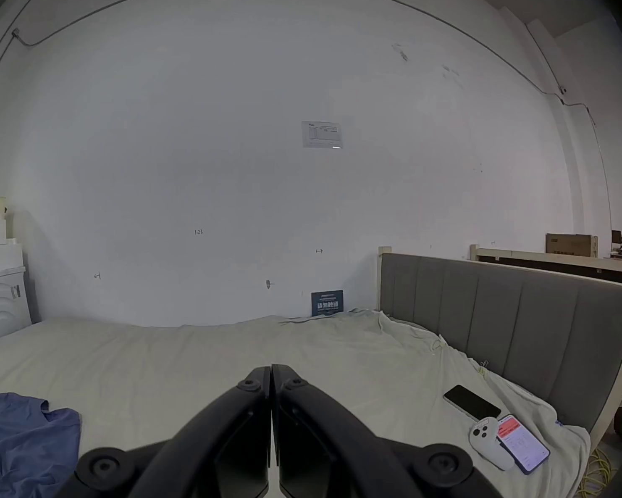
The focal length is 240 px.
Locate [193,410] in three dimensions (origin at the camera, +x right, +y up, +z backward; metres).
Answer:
(-0.265, -0.381, -0.426)

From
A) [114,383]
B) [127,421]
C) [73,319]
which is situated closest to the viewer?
[127,421]

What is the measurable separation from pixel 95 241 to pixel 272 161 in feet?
3.557

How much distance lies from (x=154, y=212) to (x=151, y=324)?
1.989 ft

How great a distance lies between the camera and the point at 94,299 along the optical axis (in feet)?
3.103

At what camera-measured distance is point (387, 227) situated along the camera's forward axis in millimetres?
1348

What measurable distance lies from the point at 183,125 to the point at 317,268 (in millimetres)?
1068

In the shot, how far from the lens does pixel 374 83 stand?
4.321ft

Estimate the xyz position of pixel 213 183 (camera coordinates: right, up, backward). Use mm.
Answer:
(-484, 340, -1112)

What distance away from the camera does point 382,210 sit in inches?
52.67

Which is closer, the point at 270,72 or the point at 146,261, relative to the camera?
the point at 146,261

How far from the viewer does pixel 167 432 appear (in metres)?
0.337

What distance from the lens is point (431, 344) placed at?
713 millimetres

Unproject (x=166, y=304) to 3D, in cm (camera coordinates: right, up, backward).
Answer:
(-74.2, -28.2, -106.0)

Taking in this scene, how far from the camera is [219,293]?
113.0cm

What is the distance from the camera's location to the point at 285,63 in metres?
1.175

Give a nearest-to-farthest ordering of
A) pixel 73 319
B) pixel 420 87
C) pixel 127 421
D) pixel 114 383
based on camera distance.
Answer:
pixel 127 421
pixel 114 383
pixel 73 319
pixel 420 87

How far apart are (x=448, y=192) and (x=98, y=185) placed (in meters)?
2.178

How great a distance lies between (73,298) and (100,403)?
3.411 ft

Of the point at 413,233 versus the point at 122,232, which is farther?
the point at 413,233

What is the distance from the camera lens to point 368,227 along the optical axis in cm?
131.8

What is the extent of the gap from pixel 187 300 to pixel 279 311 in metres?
0.488
